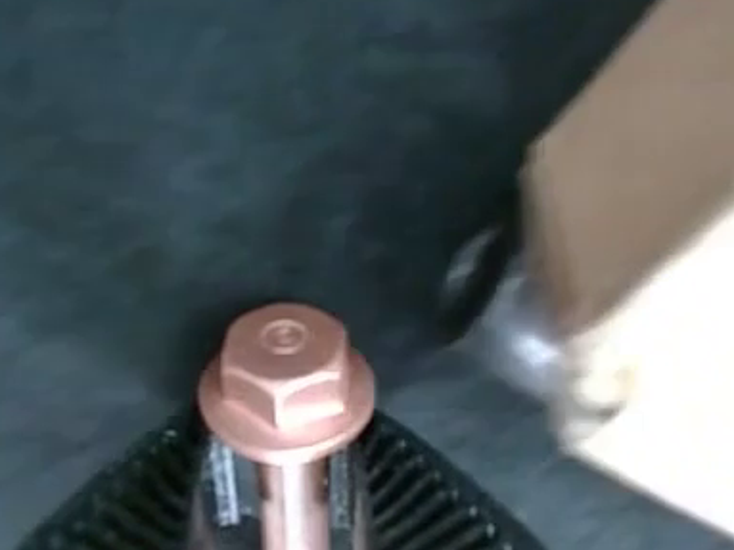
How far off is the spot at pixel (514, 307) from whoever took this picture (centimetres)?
About 9.8 centimetres from the camera.
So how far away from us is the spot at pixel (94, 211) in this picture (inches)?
About 4.0 inches from the camera.
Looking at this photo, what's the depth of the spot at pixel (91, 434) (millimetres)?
Its depth is about 126 millimetres.
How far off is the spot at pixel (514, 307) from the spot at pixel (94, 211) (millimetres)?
roughly 50 millimetres
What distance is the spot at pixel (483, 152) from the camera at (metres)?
Depth: 0.087 metres.
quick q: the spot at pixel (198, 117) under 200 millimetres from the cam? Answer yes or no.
yes
